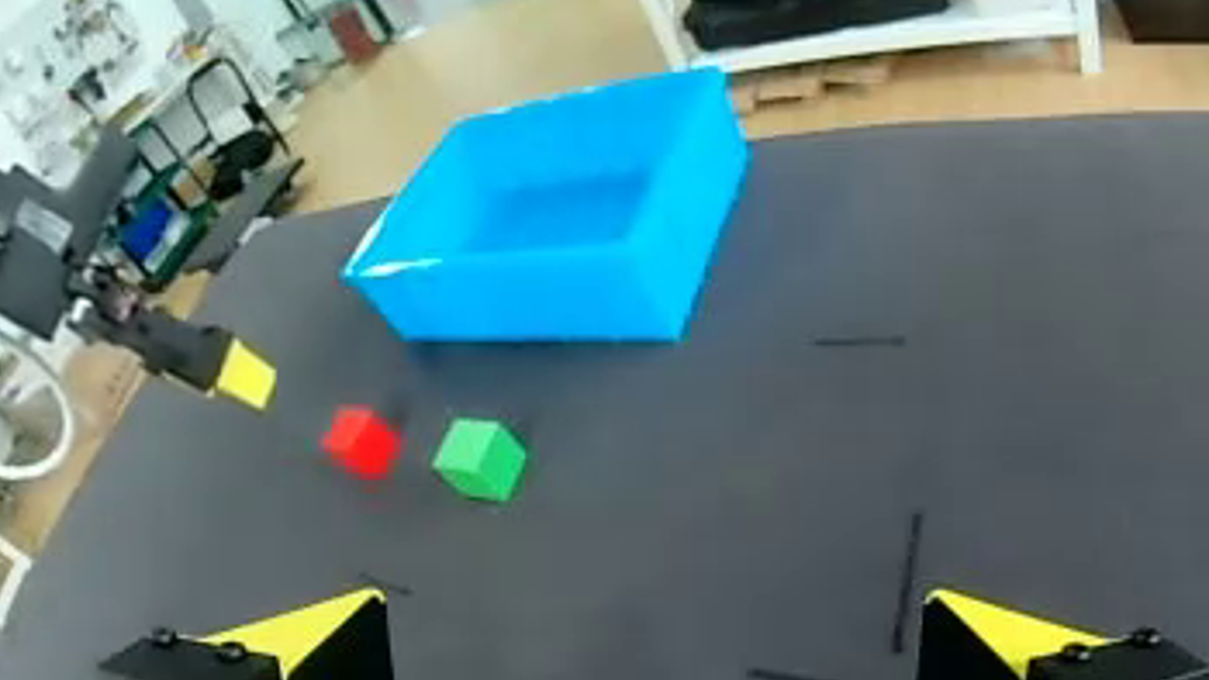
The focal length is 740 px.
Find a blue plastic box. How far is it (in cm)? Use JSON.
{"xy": [561, 219], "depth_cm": 51.3}
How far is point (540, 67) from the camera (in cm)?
266.8
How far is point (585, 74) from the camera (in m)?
2.447
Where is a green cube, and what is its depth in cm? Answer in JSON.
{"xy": [478, 460], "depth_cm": 35.0}
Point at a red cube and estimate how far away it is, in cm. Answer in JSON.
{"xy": [360, 443], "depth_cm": 40.1}
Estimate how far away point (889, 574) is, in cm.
26.5
